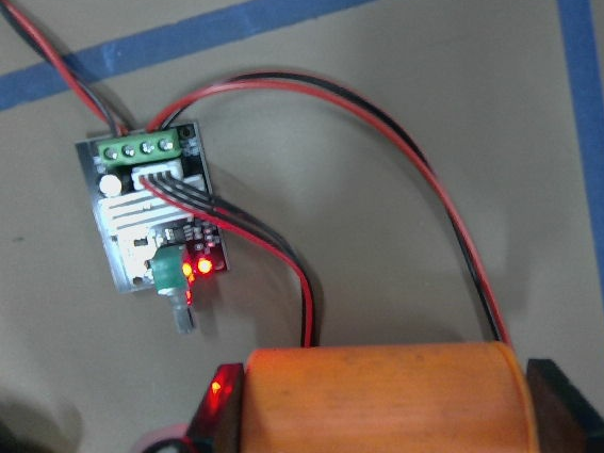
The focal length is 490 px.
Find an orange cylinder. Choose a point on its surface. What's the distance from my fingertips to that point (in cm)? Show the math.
Where the fingertips would meet: at (382, 376), depth ~ 16.0 cm
Orange cylinder: at (420, 397), depth ~ 12.9 cm
Forward = object depth - fingertip depth = 12.9 - 16.0 = -3.1 cm
Right of the fingertips ~ 0.8 cm
Down from the fingertips ~ -0.6 cm
Straight-line distance = sqrt(forward**2 + right**2 + down**2) = sqrt((-3.1)**2 + 0.8**2 + (-0.6)**2) = 3.3 cm
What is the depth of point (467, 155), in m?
0.160
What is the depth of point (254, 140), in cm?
15.7
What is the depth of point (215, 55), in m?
0.151
